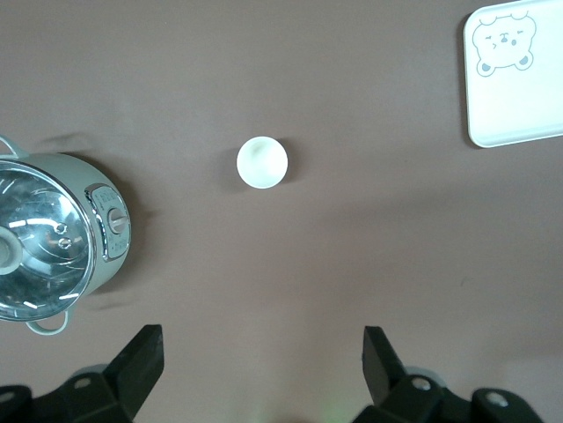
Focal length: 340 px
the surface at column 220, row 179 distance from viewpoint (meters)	0.60
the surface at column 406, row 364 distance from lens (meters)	0.67
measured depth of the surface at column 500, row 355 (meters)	0.67
